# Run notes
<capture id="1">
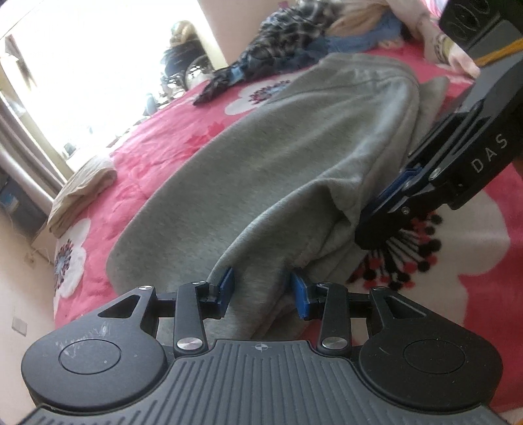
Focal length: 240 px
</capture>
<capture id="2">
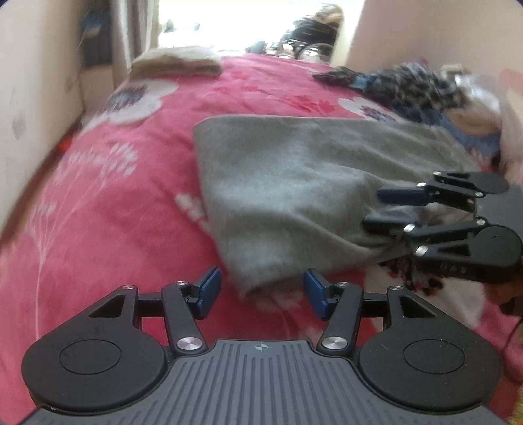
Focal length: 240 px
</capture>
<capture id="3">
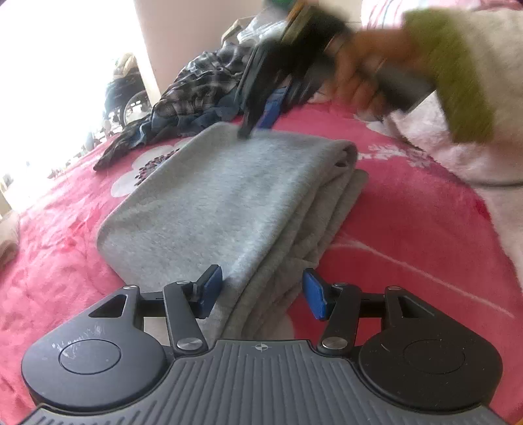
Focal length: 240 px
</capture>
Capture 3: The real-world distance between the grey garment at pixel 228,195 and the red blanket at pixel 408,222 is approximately 18 centimetres.
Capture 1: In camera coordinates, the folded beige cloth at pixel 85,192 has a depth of 45 centimetres.
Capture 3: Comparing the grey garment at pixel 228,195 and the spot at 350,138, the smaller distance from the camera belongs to the grey garment at pixel 228,195.
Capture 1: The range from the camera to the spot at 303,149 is 26 centimetres.
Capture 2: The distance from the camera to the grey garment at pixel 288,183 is 23 centimetres.
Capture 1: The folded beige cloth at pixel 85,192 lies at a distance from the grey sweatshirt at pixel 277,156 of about 45 centimetres.
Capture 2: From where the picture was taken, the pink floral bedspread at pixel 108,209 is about 20 centimetres away.
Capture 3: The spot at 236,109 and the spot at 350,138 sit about 32 centimetres from each other.
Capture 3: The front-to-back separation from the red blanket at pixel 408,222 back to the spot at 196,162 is 7 centimetres.
